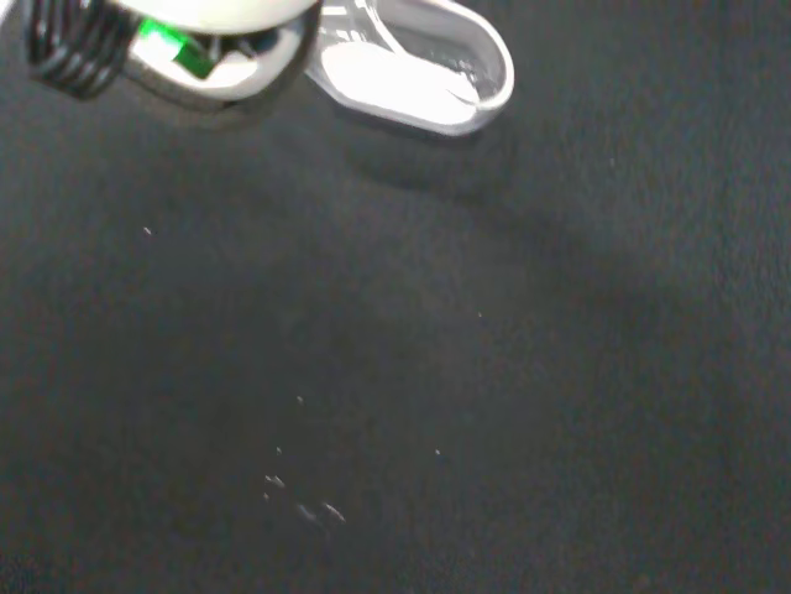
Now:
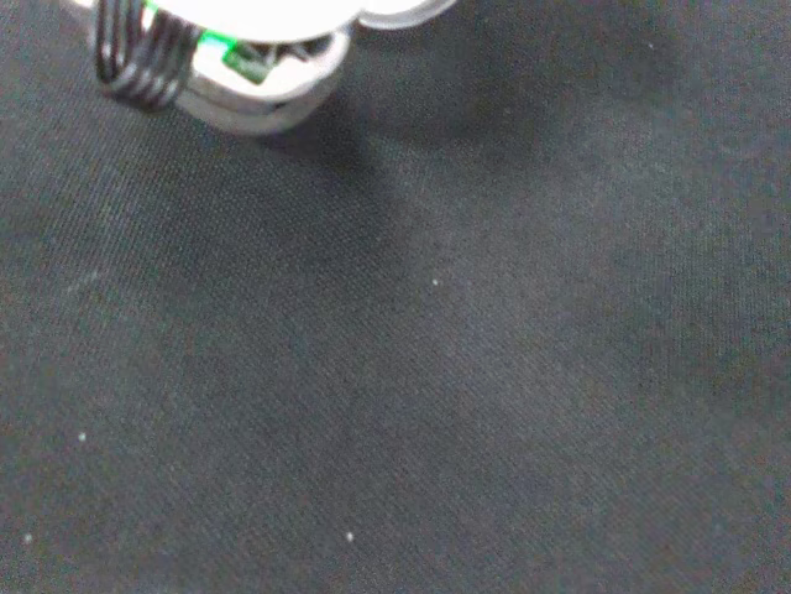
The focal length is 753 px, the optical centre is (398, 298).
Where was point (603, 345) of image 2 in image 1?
[578, 350]
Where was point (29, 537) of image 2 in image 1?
[278, 449]
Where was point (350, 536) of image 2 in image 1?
[438, 453]
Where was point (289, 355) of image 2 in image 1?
[401, 356]
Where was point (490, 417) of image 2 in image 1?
[513, 391]
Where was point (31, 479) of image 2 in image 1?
[276, 420]
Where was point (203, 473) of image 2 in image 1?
[361, 419]
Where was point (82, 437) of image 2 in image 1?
[298, 399]
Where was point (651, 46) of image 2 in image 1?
[615, 160]
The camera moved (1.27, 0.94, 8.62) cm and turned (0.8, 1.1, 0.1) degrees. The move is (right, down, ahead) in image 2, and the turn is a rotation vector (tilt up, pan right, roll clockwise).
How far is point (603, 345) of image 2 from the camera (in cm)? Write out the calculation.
Match in image 1: (578, 350)
Lens distortion: small
With the camera's turn undone = (578, 350) rotated by (-0.8, -1.1, -0.1) degrees = (563, 360)
Disparity in x = 563 - 603 = -40 px
Pixels from centre = 563 - 398 = 165 px
Depth = (focal length * move right - pixels from centre * move ahead) / disparity = (753 * 1.27 - 165 * 8.62) / (-40) = (956.31 - 1422.3) / (-40) = -465.99 / (-40) = 11.6 cm
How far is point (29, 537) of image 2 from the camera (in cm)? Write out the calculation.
Match in image 1: (278, 449)
Lens distortion: small
With the camera's turn undone = (278, 449) rotated by (-0.8, -1.1, -0.1) degrees = (263, 461)
Disparity in x = 263 - 29 = 234 px
Pixels from centre = 263 - 398 = -135 px
Depth = (focal length * move right - pixels from centre * move ahead) / disparity = (753 * 1.27 - (-135) * 8.62) / 234 = (956.31 - (-1163.7)) / 234 = 2120.01 / 234 = 9.1 cm
